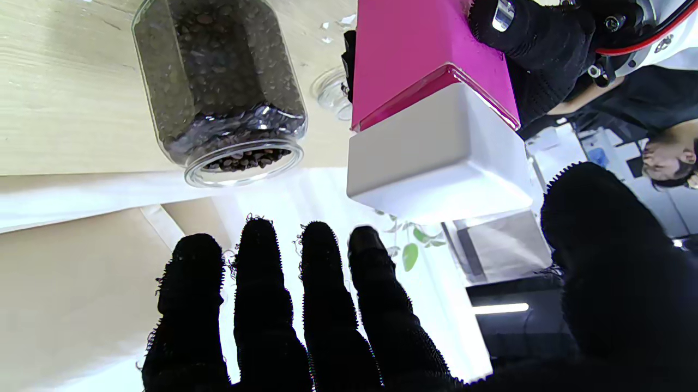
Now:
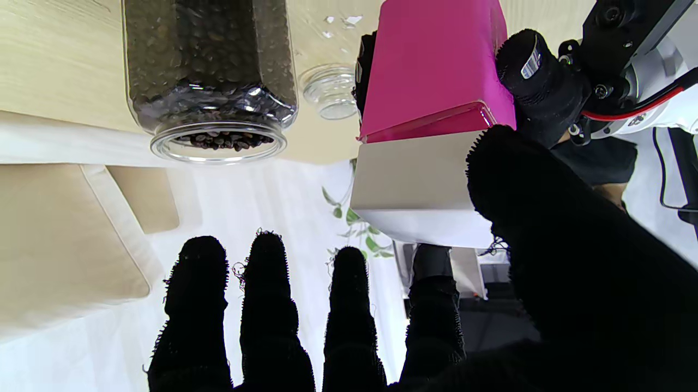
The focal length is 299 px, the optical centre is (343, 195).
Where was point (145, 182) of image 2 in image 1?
[195, 212]
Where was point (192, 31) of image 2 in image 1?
[198, 70]
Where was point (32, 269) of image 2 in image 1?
[116, 304]
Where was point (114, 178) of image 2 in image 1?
[169, 214]
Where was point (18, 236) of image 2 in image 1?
[101, 277]
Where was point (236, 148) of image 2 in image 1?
[261, 165]
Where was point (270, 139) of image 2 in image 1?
[288, 151]
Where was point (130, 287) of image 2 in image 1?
hidden
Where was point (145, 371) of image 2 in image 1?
hidden
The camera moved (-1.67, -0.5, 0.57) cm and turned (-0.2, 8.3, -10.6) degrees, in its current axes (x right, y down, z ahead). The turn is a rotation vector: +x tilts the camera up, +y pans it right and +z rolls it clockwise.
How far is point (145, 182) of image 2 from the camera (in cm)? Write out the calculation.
Match in image 1: (195, 212)
Lens distortion: small
With the camera's turn undone = (195, 212) rotated by (0.2, -8.3, 10.6) degrees = (136, 178)
Shift in x = 136 - 145 = -9 px, too small to triangulate
Depth ≈ 50.8 cm
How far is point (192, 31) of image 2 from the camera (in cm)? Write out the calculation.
Match in image 1: (198, 70)
Lens distortion: small
With the camera's turn undone = (198, 70) rotated by (0.2, -8.3, 10.6) degrees = (169, 28)
Shift in x = 169 - 192 = -23 px
Pixels from centre = 169 - 343 = -174 px
Depth = (focal length * move right - pixels from centre * move ahead) / shift = (299 * (-1.67) - (-174) * 0.57) / (-23) = (-499.33 - (-99.18)) / (-23) = -400.15 / (-23) = 17.4 cm
